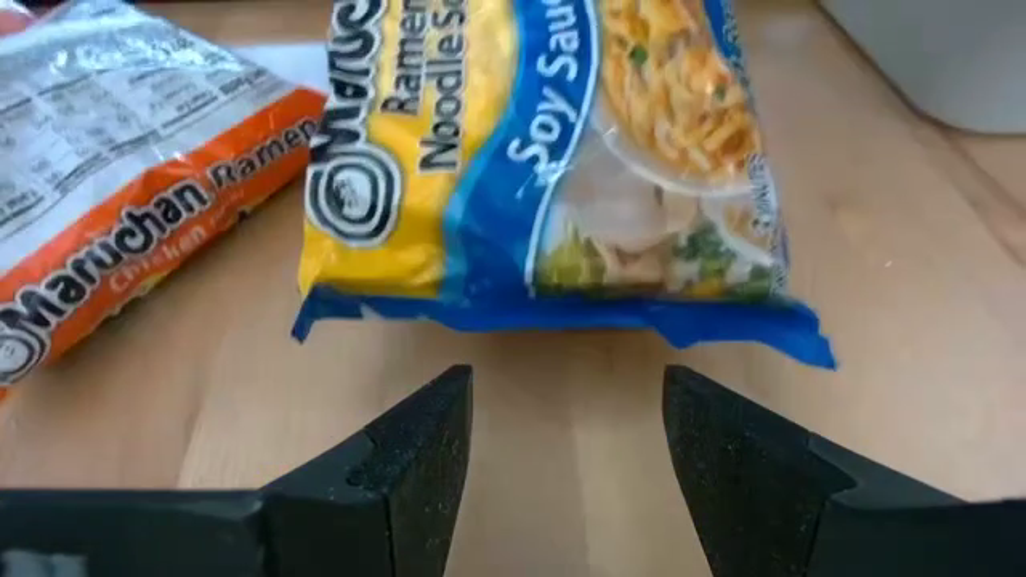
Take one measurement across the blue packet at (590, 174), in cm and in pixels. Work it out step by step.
Physical size ≈ 10.2 cm
Opposite edges: (314, 159), (774, 184)
Size in pixels = √((774 - 314)² + (184 - 159)²) = 461 px
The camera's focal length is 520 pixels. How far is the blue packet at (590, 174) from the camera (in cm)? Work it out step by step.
Distance from the camera = focal length × physical size / size in pixels = 520 × 10.2 / 461 = 11.5 cm
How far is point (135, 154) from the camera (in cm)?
13.4
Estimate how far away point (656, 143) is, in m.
0.117
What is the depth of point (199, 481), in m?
0.120
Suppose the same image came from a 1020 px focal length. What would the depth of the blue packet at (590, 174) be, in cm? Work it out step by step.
Distance from the camera = focal length × physical size / size in pixels = 1020 × 10.2 / 461 = 22.6 cm
